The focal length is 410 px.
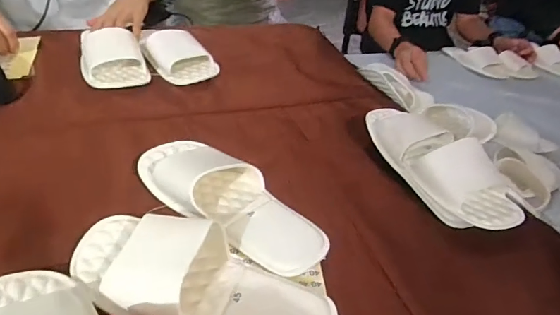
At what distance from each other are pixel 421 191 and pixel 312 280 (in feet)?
0.707

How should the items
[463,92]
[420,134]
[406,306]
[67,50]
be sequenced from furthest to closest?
[463,92], [67,50], [420,134], [406,306]

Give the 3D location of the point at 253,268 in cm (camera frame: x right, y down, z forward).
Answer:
(-2.7, 11.4, 42.4)

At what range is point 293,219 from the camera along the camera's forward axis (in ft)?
1.591

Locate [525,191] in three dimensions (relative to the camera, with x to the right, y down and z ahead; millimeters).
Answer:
(451, 62, 759)

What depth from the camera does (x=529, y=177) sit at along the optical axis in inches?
26.62

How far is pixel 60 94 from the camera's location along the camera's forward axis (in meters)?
0.660

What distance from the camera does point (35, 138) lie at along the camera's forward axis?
579mm

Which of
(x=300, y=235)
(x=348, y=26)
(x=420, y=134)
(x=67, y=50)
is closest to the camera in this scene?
(x=300, y=235)

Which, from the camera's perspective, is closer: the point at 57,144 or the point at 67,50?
the point at 57,144

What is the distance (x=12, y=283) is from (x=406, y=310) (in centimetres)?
37.0

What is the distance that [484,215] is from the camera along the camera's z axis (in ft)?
1.681

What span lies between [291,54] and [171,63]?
278 mm

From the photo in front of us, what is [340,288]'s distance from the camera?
1.465 feet

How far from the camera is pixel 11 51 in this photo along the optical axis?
73.7 centimetres

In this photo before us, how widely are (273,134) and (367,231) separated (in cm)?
23.6

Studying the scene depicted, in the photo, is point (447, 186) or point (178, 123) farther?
point (178, 123)

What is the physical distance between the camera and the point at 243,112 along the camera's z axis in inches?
27.57

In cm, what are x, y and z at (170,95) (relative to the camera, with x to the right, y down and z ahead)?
(-19.0, -10.7, 71.6)

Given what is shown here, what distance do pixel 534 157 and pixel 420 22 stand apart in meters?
1.040

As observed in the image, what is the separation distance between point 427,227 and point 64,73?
0.633 m

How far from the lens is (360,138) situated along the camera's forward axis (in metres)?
0.641

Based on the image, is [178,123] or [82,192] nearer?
[82,192]
